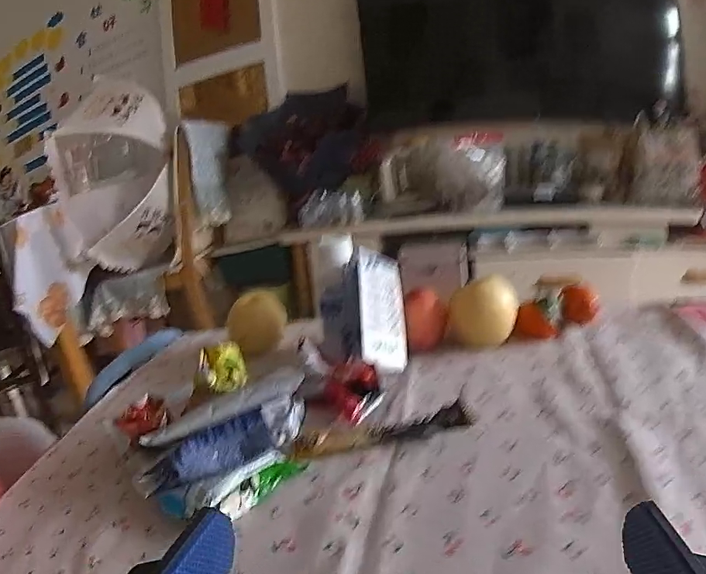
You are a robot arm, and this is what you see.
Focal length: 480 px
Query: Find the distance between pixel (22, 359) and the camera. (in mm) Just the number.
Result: 1371
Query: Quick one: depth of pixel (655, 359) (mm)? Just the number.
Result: 417
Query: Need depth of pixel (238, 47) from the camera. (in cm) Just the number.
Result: 177.7
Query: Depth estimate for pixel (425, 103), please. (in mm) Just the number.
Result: 1656
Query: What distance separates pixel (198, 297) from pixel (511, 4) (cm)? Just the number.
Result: 153.3
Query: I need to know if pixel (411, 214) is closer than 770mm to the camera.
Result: Nope
